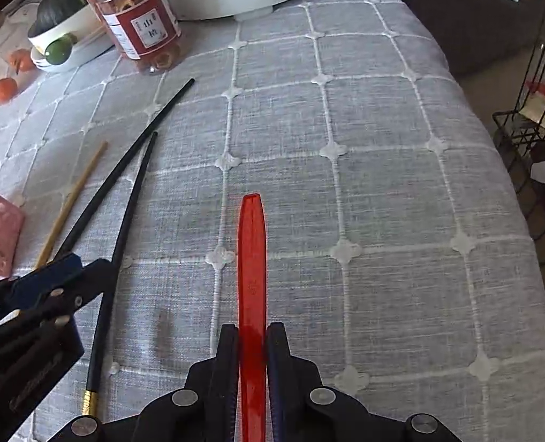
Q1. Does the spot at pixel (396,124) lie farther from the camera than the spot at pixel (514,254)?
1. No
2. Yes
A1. 2.

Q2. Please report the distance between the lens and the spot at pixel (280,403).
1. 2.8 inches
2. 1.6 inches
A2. 1.

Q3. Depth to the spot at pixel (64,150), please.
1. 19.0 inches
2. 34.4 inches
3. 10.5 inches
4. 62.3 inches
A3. 3.

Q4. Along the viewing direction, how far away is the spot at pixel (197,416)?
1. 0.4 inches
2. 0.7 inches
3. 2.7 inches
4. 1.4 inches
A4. 3.

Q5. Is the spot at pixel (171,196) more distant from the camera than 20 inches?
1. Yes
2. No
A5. 2.

